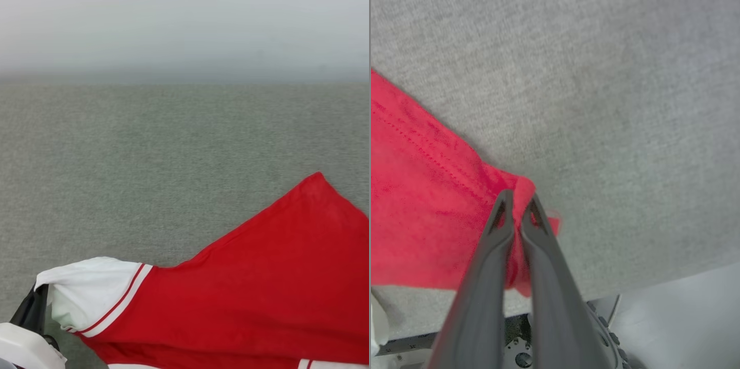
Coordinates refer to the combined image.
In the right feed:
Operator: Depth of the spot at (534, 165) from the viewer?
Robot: Roughly 0.127 m from the viewpoint.
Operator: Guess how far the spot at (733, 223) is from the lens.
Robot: I'd say 0.141 m.
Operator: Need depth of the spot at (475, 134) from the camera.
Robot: Roughly 0.121 m from the viewpoint.
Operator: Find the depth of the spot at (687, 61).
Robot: It's about 0.122 m away.
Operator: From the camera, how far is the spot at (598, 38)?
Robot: I'd say 0.117 m.
